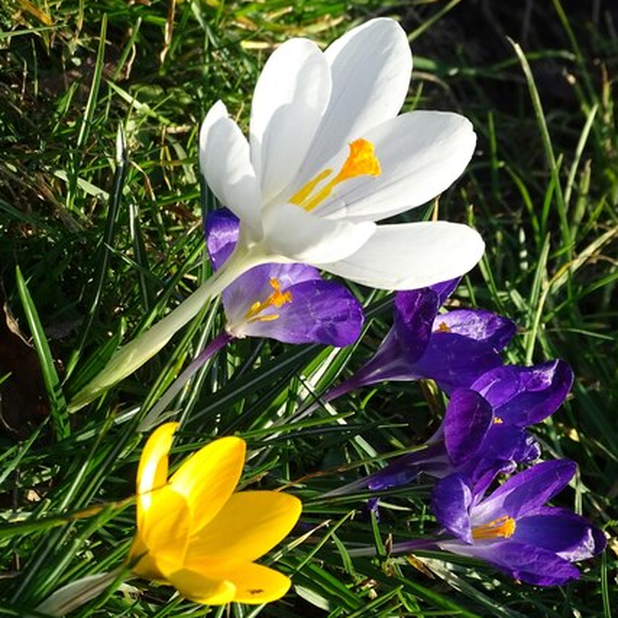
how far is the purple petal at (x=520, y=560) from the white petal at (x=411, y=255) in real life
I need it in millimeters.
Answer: 92
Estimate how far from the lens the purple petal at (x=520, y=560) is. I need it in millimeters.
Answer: 461
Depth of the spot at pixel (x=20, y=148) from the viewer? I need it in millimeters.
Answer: 537
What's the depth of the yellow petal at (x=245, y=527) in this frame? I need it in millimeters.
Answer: 398
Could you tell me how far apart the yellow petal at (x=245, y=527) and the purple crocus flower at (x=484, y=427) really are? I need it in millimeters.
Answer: 76
